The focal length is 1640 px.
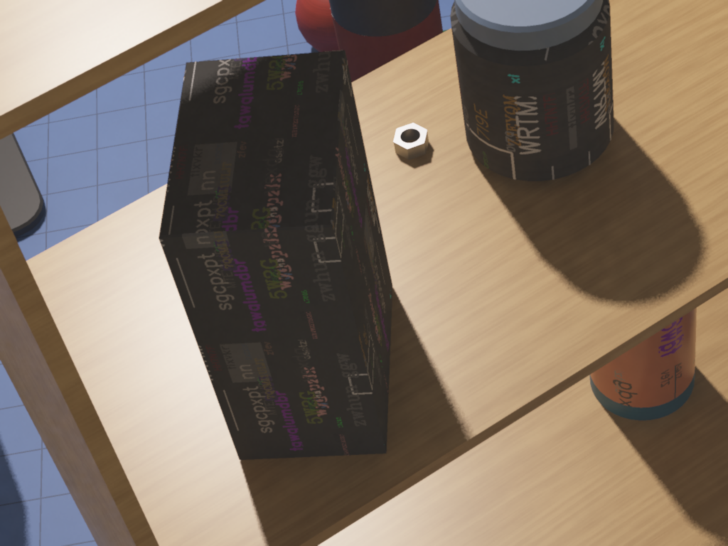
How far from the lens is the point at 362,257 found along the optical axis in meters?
0.685

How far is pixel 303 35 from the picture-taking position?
131.6 cm

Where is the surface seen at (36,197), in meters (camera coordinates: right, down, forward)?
(-0.254, -0.058, 1.270)

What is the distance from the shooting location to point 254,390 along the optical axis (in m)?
0.693

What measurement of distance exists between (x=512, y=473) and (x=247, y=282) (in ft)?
1.500

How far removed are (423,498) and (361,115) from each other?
0.973ft

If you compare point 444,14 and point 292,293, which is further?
point 444,14

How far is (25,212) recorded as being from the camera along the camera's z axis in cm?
126.2

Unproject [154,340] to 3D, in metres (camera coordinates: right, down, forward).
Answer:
(-0.101, 0.033, 0.788)

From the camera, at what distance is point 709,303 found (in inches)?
43.99

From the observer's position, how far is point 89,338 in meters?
0.794

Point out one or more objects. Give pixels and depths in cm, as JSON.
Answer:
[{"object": "box", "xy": [281, 254], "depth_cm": 62.3}]

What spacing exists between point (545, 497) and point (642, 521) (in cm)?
6.3

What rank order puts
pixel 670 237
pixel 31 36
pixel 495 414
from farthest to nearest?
pixel 670 237 > pixel 495 414 > pixel 31 36

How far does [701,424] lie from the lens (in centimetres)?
105.7

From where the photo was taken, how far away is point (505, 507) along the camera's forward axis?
3.406ft

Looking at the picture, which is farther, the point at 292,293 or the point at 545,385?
the point at 545,385

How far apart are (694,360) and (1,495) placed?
0.472 metres
